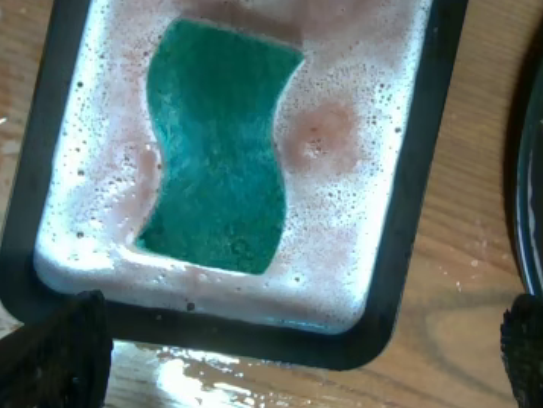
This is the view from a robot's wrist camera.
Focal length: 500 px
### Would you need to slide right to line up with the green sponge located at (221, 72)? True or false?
False

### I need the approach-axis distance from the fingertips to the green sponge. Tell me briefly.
Around 17.6 centimetres forward.

